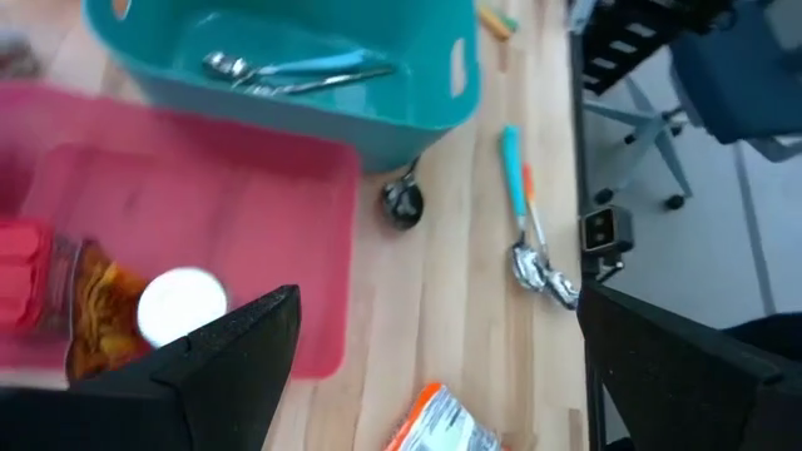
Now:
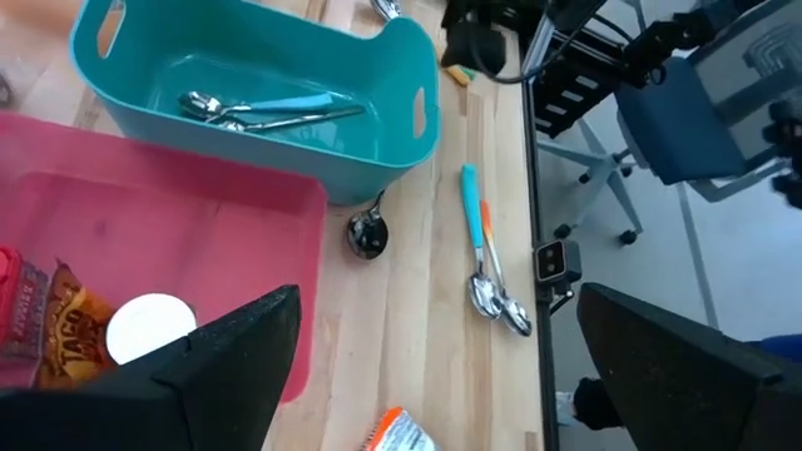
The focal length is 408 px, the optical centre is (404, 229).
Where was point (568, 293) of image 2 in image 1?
[618, 264]
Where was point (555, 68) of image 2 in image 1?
[605, 15]
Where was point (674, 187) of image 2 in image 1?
[730, 146]
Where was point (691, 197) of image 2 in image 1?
[748, 157]
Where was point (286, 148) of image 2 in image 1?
[316, 113]
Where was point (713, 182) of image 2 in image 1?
[777, 140]
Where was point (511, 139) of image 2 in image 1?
[556, 97]
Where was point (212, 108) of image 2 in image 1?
[237, 71]
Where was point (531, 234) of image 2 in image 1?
[578, 201]
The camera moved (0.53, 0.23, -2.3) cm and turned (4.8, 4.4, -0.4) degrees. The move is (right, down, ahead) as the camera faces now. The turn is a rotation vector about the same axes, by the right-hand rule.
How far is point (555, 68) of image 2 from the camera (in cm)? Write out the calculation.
Match in image 1: (605, 15)
Lens distortion: small
With the camera's turn undone = (605, 15) rotated by (-4.8, -4.4, 0.4) degrees = (562, 64)
Disparity in x = 562 - 555 = 7 px, too small to triangulate
Depth: about 73.0 cm
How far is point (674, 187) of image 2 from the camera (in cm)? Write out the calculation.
Match in image 1: (730, 146)
Lens distortion: small
With the camera's turn undone = (730, 146) rotated by (-4.8, -4.4, 0.4) degrees = (678, 187)
Disparity in x = 678 - 674 = 4 px, too small to triangulate
Depth: about 213.2 cm
